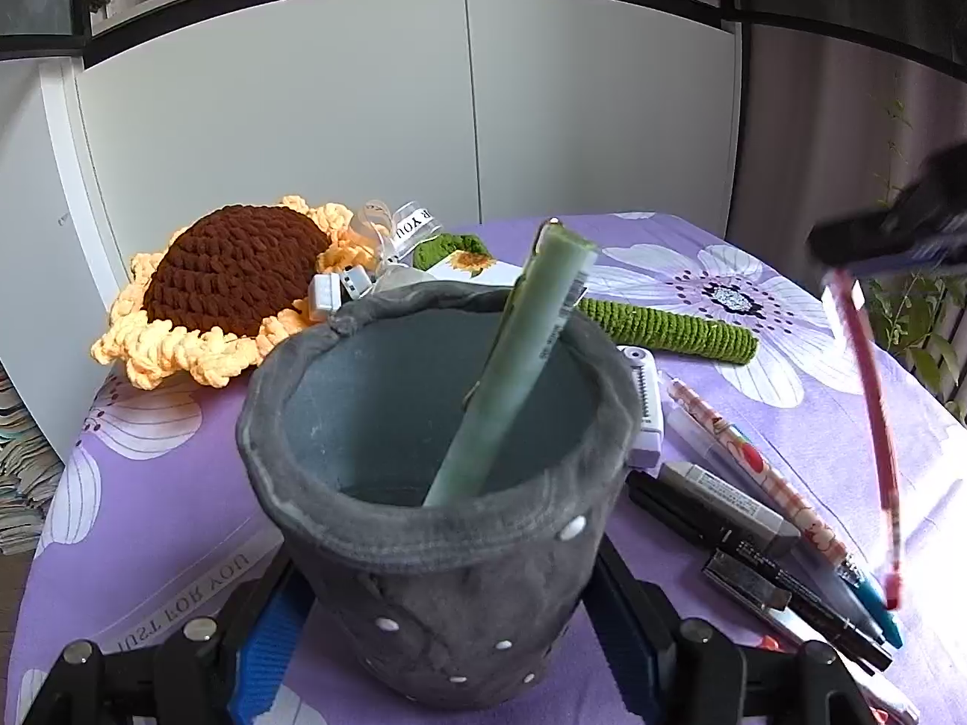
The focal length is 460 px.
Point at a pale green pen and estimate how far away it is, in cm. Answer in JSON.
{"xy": [511, 374], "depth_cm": 8.6}
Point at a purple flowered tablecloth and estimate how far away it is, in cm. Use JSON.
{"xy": [138, 531], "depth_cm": 17.2}
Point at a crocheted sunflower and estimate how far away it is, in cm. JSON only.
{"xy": [228, 284], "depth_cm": 22.4}
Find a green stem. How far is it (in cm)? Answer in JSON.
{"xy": [668, 322], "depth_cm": 23.6}
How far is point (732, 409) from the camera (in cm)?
20.9
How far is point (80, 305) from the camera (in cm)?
44.3
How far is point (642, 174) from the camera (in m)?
0.65
